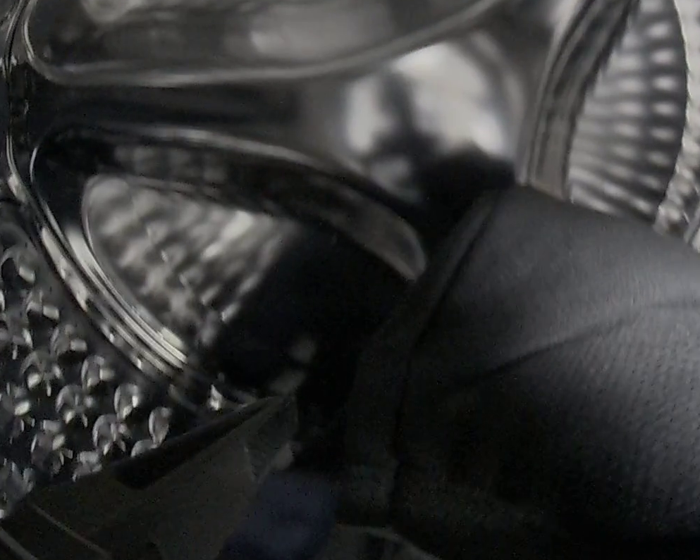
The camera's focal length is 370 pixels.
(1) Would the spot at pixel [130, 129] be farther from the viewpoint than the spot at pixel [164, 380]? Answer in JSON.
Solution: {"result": false}
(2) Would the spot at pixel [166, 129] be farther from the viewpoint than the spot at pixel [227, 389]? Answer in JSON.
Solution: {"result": false}
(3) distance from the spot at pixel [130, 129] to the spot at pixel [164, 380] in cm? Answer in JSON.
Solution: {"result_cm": 16.3}
